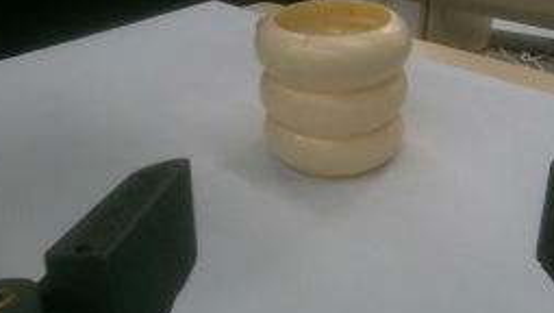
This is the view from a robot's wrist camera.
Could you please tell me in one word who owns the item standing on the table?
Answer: Unknown
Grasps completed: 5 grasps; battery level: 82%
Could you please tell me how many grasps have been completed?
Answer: 5 grasps
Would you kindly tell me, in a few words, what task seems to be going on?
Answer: Possibly approaching an object to grasp it.
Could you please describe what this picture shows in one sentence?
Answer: A cream-coloured, ringed, hollow object stands on a white surface, with dark gripper fingers visible at the edges of the view.
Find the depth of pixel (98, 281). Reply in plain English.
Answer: The depth is 2.6 in.
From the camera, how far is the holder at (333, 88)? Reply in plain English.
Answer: About 11.2 in.
